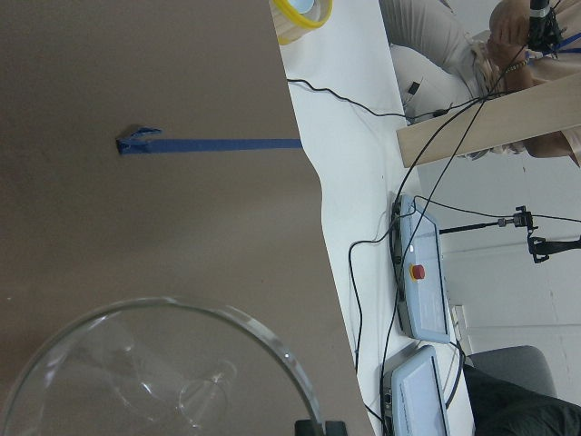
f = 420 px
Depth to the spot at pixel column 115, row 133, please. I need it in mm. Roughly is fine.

Approx. 274 millimeters

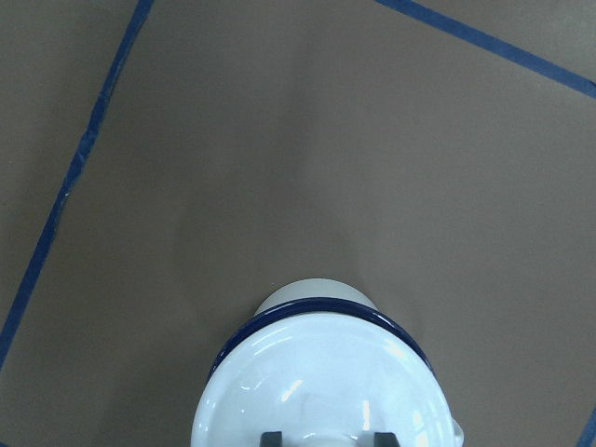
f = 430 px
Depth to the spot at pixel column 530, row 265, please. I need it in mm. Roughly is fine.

Approx. 292 millimeters

